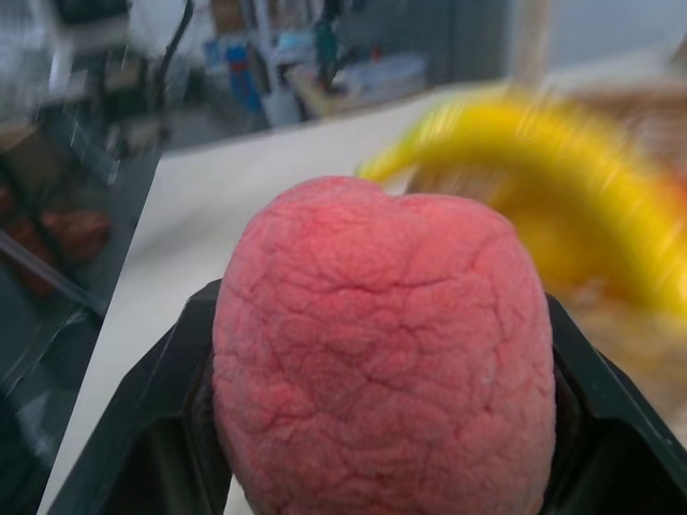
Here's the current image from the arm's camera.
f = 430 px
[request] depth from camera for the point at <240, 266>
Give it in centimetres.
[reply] 6.1 cm
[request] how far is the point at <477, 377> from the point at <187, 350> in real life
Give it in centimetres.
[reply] 4.2 cm
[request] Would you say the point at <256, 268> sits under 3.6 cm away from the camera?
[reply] no
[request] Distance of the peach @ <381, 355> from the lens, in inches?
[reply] 2.0 in
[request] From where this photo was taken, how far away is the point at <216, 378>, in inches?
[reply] 2.4 in
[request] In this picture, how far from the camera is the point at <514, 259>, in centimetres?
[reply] 6.0 cm
